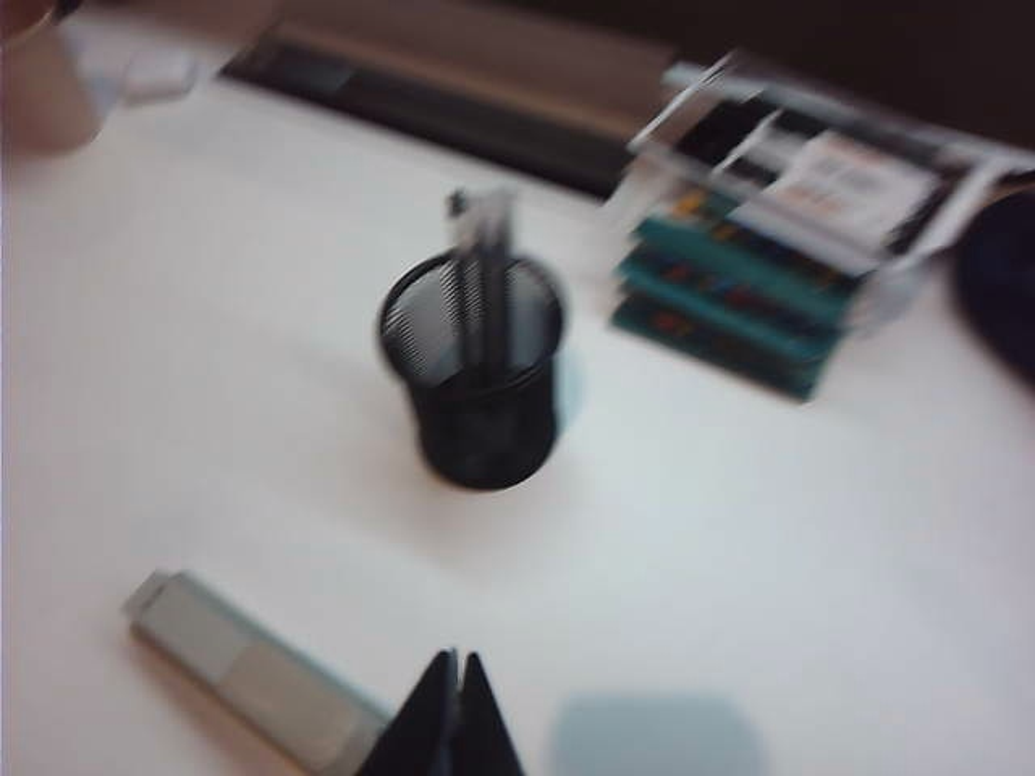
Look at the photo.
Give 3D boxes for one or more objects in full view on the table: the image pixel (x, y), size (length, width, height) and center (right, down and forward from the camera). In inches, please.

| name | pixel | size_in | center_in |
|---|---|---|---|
| black mesh pen holder | [474, 348] | [3.3, 3.3, 3.9] | [-0.8, -0.1, 15.3] |

